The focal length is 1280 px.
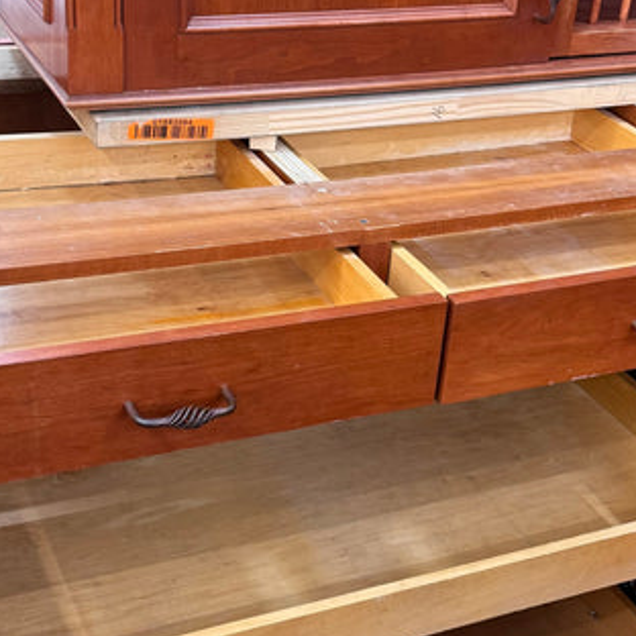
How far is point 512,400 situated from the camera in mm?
1691

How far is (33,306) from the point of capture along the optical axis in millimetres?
1270

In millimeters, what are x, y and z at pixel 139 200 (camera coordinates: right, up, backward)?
(-168, 111, -1222)

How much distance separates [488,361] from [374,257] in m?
0.14

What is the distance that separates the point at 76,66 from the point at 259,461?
21.1 inches

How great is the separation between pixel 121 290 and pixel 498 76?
47 centimetres

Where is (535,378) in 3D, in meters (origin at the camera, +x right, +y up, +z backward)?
(0.21, -0.06, -1.21)

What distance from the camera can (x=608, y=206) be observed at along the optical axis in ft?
4.13

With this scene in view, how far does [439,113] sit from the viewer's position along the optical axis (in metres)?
1.39

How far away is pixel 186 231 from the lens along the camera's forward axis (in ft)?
3.74

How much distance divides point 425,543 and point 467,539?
0.05 metres

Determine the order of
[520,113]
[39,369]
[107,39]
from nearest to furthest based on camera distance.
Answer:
1. [39,369]
2. [107,39]
3. [520,113]

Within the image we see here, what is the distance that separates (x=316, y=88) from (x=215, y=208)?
0.21 meters

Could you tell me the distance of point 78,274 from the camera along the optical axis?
3.57 feet

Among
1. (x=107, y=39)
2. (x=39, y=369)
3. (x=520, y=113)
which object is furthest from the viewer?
(x=520, y=113)

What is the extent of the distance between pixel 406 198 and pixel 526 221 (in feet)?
0.39

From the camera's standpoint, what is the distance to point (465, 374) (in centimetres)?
117

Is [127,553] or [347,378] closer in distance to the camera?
[347,378]

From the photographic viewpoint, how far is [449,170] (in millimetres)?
1329

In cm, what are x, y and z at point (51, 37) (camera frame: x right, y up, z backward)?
(-26, 27, -126)

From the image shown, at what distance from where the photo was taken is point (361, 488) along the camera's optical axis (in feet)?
4.88

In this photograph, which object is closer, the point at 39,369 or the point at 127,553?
the point at 39,369

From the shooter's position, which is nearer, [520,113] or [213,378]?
[213,378]
